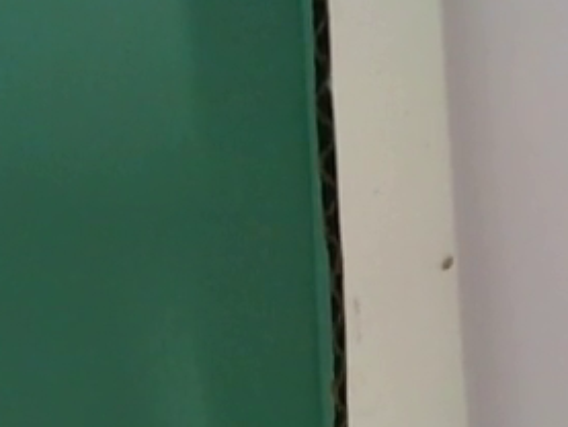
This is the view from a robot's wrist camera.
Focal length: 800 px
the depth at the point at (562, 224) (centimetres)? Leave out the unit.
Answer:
42.1
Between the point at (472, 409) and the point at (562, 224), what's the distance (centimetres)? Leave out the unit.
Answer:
13.9
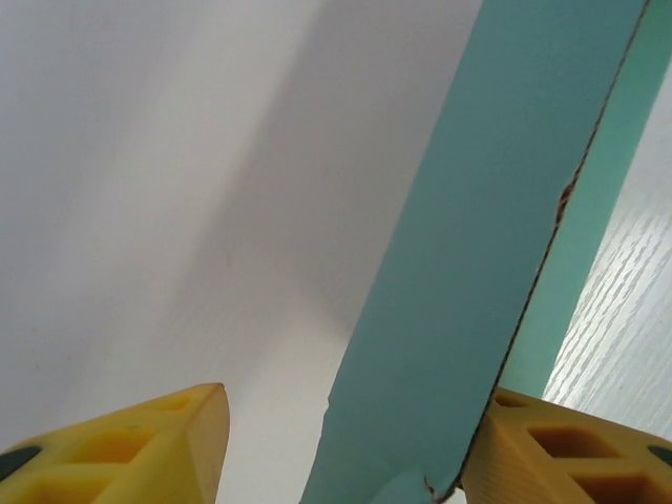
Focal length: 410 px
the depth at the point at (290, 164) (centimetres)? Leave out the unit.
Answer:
20.7
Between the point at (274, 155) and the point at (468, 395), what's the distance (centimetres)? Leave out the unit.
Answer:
16.4
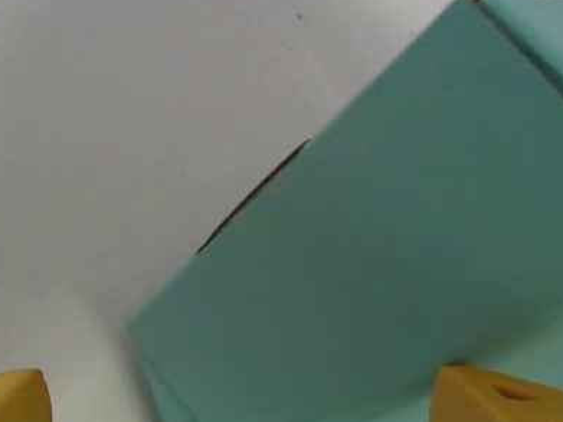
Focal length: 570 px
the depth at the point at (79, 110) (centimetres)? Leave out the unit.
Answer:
14.7
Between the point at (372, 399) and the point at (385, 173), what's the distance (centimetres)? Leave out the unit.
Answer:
4.3
